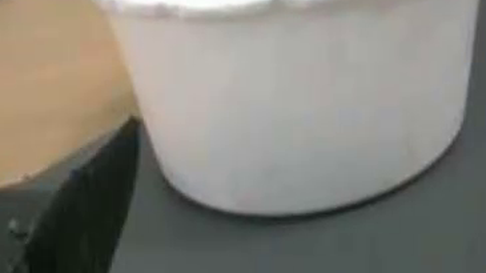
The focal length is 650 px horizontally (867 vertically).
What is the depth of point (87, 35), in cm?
62.4
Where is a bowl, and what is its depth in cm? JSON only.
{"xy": [302, 52], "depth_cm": 27.8}
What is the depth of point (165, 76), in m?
0.30
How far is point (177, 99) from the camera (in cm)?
30.4
